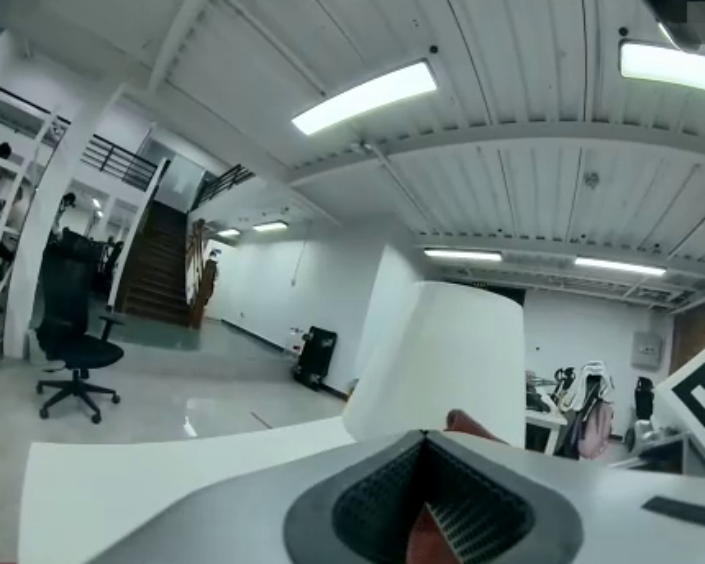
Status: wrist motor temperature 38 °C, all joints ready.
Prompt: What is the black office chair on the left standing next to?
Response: A white column

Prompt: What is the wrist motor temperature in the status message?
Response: The wrist motor temperature is 38 °C.

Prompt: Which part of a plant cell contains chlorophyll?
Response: Chlorophyll is found in the chloroplasts.

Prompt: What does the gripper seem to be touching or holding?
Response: There is a reddish object at the gripper's dark textured pads, but it isn't clear whether it is being held.

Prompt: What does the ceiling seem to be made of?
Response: The ceiling seems to be made of ridged metal panels painted white.

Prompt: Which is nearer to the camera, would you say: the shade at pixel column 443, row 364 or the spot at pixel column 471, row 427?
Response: The spot at pixel column 471, row 427 is the nearer one.

